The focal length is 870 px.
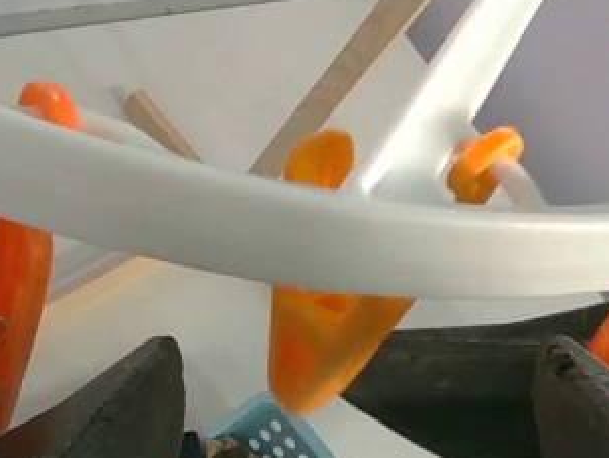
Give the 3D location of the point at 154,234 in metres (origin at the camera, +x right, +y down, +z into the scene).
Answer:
(-0.019, 0.001, 0.112)

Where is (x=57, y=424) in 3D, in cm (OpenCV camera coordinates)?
(-2.9, 2.3, 10.5)

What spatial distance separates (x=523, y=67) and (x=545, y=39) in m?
0.044

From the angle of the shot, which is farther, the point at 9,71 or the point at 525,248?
the point at 9,71

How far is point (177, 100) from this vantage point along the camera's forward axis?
818mm

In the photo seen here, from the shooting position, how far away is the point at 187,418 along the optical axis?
2.101 feet

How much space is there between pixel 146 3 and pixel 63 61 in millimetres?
137

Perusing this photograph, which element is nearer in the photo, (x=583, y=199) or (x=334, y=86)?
(x=334, y=86)

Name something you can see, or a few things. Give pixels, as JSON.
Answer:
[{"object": "hanger", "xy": [110, 177]}]

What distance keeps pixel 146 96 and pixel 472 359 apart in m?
0.647

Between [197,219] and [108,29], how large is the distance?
29.85 inches

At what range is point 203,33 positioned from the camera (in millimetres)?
892

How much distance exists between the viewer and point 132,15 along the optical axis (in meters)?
0.857

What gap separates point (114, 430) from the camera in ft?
0.351

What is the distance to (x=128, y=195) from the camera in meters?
0.109

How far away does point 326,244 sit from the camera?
113mm

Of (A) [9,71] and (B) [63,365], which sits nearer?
(B) [63,365]

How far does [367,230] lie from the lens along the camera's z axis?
113 millimetres
